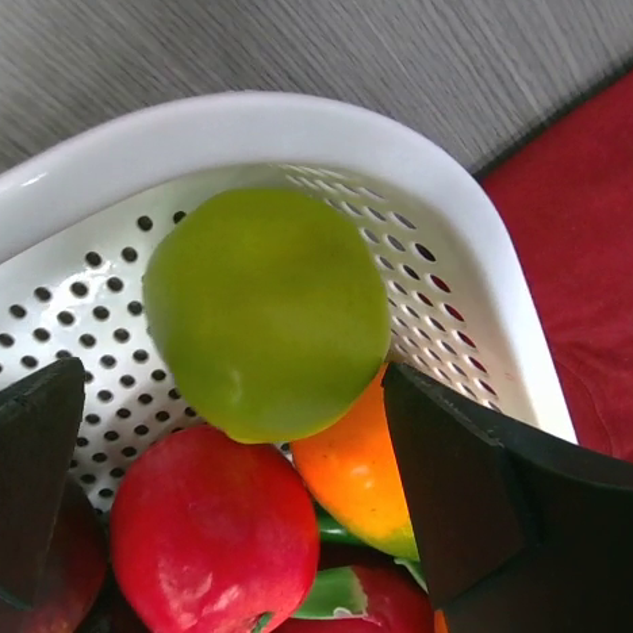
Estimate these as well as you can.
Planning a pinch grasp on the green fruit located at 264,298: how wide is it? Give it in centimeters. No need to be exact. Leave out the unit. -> 6
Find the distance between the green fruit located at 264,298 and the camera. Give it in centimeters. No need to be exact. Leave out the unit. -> 13
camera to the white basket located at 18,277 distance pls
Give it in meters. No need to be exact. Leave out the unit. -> 0.17
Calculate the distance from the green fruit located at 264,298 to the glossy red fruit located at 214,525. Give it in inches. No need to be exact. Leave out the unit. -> 3
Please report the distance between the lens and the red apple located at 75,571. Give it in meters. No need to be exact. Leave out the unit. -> 0.17
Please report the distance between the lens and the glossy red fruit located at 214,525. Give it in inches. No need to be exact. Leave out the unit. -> 7
